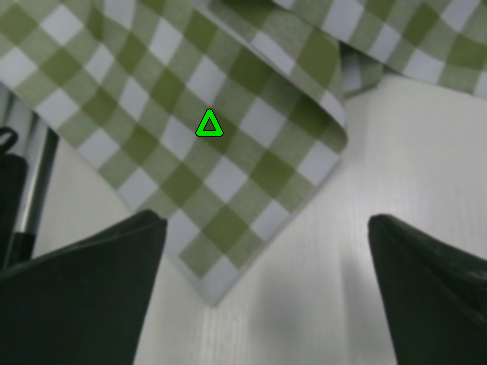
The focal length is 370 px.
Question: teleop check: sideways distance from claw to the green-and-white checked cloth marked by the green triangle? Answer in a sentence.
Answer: To be in line with the green-and-white checked cloth marked by the green triangle, the fingertips should slide 3.9 cm left.

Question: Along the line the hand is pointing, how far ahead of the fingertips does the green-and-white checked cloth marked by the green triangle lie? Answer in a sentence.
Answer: The remaining forward travel before the fingers are even with the green-and-white checked cloth marked by the green triangle is 10.3 cm.

